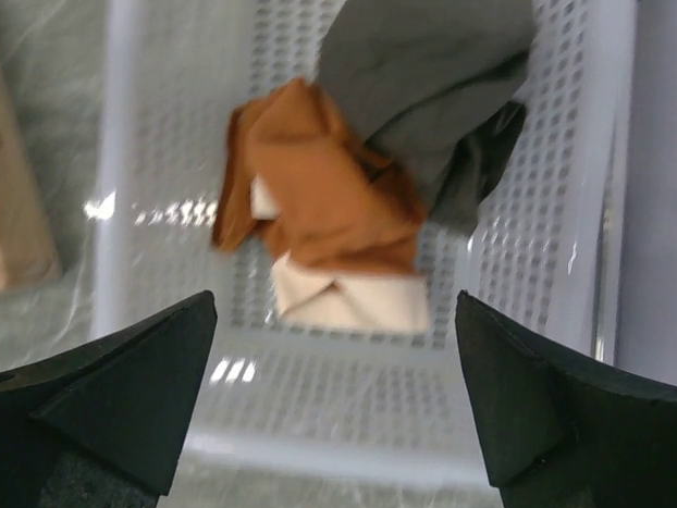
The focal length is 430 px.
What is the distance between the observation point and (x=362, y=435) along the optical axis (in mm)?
252

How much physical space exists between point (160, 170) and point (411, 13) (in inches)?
6.61

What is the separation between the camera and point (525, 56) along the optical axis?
8.81 inches

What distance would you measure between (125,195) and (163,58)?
0.09 meters

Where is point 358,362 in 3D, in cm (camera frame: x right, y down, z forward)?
(1.5, 8.1, 31.9)

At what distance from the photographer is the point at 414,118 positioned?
0.24 m

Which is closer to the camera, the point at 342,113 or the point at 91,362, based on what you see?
the point at 91,362

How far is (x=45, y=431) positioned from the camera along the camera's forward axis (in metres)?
0.07

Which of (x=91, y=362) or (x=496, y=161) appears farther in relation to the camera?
(x=496, y=161)

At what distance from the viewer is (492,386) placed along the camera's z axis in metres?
0.11

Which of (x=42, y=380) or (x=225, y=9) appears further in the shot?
(x=225, y=9)

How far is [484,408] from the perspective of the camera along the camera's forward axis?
0.379ft

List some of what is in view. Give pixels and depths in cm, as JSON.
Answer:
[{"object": "white basket", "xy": [597, 209], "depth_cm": 22.3}, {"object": "orange-and-cream garment", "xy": [329, 210], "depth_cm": 25.3}, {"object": "dark brown-grey underwear", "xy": [428, 78], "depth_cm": 23.0}]

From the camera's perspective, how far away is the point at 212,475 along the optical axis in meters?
0.36

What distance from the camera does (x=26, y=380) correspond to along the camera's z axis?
7.5 centimetres

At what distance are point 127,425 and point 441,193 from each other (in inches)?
8.89

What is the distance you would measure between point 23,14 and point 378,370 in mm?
391

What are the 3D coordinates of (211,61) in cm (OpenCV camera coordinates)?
(-8.9, -13.5, 29.8)
